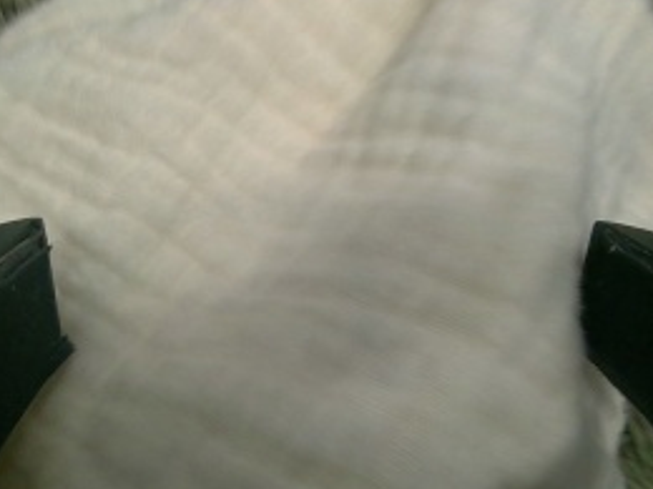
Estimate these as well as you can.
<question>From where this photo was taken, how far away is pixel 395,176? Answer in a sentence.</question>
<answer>In this image, the depth of pixel 395,176 is roughly 11.3 cm.</answer>
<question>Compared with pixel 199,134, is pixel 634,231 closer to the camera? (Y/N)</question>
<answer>Y</answer>
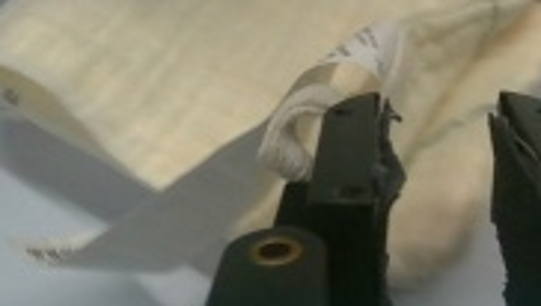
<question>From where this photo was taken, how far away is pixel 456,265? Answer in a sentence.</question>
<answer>In this image, the depth of pixel 456,265 is roughly 15.0 cm.</answer>
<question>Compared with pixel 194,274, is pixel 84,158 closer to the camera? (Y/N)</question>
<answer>N</answer>
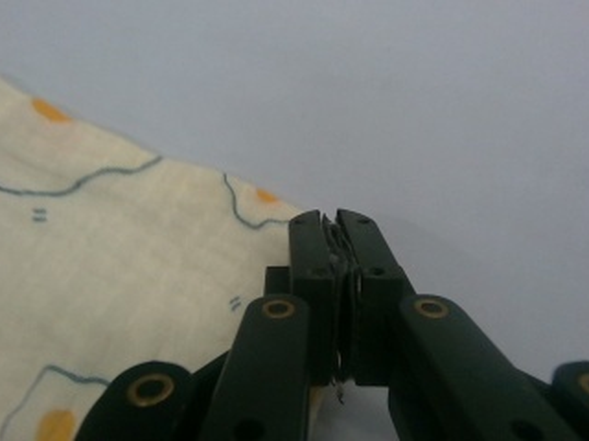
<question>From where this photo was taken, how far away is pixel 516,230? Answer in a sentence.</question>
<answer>In this image, the depth of pixel 516,230 is roughly 12.3 cm.</answer>
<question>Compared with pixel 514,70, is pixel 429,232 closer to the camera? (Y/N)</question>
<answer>Y</answer>
